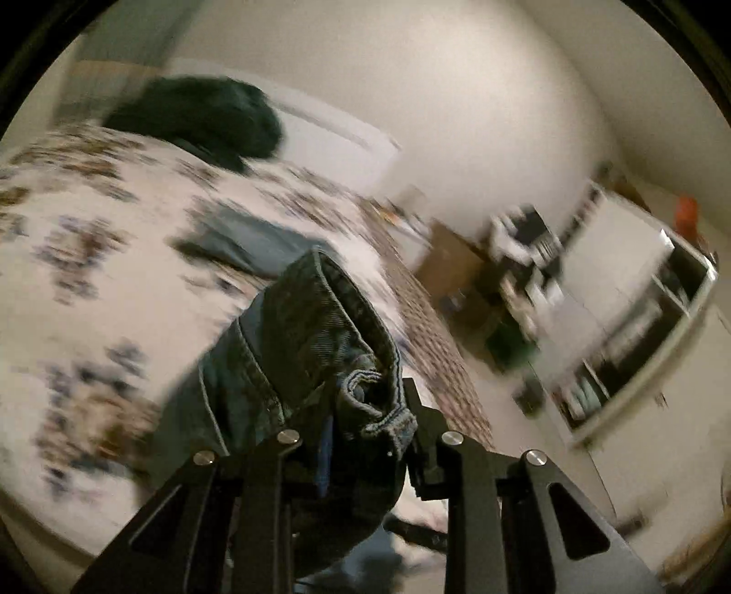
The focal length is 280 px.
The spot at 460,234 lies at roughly 2.3 meters from the camera.
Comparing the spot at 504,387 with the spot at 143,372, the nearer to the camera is the spot at 143,372.
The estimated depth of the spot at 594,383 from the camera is 1.8 meters.
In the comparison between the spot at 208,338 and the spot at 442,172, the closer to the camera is the spot at 208,338.
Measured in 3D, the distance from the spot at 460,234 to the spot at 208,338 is 2.3 meters.
